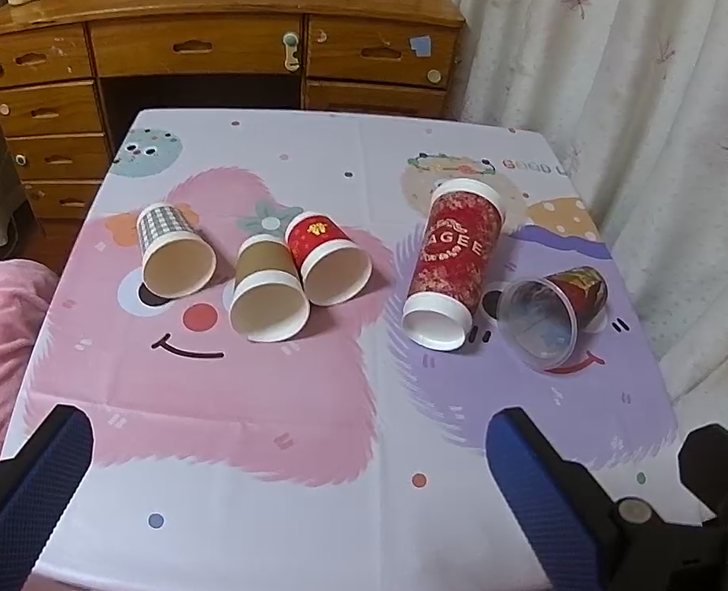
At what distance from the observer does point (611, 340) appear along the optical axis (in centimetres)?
52.4

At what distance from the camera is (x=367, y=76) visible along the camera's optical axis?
42.18 inches

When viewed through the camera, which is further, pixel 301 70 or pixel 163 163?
pixel 301 70

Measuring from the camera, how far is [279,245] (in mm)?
474

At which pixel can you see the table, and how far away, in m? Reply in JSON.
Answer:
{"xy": [242, 522], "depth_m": 0.352}

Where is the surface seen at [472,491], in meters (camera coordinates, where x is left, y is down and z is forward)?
(-0.100, 0.172, 0.396)

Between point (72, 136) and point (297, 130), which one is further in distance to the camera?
point (72, 136)

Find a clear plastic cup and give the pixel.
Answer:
[553, 311]

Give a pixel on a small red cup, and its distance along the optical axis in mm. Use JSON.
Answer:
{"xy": [329, 260], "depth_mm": 462}

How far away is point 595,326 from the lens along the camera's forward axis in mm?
534

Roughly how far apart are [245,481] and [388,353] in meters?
0.184

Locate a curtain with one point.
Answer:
(698, 81)

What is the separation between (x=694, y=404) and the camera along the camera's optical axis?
0.439 meters

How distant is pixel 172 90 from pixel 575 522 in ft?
4.122

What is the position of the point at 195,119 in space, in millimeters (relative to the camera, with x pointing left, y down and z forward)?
(262, -280, 696)

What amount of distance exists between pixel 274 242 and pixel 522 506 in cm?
40.4

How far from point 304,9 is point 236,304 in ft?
2.686

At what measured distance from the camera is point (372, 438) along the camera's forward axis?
1.366ft

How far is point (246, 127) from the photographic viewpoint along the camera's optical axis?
0.693 m

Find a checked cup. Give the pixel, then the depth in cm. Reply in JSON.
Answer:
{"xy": [171, 252], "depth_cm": 44.4}

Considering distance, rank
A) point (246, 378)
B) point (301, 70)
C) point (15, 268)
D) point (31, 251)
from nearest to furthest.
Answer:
1. point (246, 378)
2. point (15, 268)
3. point (301, 70)
4. point (31, 251)

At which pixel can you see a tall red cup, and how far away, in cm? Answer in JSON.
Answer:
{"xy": [448, 264], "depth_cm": 46.2}

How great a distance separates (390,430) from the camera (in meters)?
0.425
